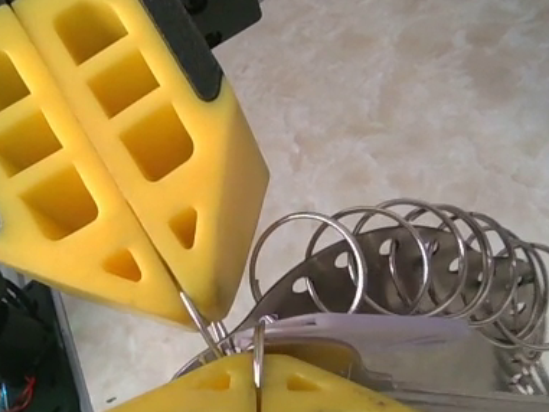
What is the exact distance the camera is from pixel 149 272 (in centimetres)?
9.2

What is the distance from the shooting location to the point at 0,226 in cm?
9.1

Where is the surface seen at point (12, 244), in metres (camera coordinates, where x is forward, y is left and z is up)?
(0.091, 0.042, -0.006)

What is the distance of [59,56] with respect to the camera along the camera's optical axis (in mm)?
93

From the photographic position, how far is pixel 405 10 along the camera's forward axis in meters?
0.621

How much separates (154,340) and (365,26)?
1.339 ft

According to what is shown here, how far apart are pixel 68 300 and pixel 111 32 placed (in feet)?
1.855

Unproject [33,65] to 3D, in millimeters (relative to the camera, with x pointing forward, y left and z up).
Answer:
(92, 40, 24)

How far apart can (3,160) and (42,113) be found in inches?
0.42

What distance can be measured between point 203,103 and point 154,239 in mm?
24

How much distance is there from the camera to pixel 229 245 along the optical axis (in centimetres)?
9.8

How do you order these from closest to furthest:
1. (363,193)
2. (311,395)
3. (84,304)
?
(311,395)
(363,193)
(84,304)

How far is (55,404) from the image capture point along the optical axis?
1.723 feet

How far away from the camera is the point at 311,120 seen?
590mm

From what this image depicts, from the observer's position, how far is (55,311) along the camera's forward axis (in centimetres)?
60.3

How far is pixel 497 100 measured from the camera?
0.487 metres

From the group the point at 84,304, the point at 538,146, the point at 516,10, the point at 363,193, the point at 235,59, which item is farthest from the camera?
the point at 235,59

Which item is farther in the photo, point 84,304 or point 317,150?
point 84,304

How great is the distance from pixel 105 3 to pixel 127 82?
0.045ft

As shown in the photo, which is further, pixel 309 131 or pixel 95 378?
pixel 309 131

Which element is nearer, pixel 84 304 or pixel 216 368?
pixel 216 368

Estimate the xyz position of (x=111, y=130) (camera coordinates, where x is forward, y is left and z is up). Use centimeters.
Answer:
(9.2, 2.7, 1.3)
